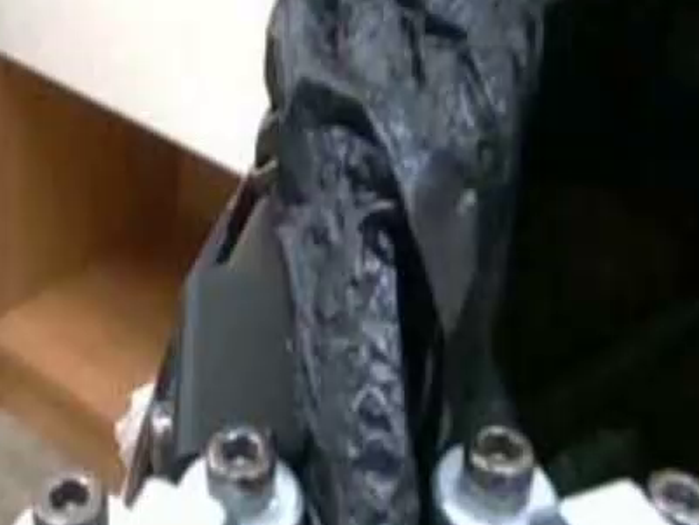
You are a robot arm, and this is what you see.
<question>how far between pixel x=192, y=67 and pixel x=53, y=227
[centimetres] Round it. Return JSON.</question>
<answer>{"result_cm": 29}</answer>
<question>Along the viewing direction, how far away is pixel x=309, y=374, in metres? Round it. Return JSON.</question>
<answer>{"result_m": 0.10}</answer>
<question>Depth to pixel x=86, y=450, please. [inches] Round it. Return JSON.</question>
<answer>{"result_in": 29}</answer>
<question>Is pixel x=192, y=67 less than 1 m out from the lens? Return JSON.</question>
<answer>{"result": true}</answer>
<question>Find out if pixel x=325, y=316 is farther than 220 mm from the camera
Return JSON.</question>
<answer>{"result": false}</answer>
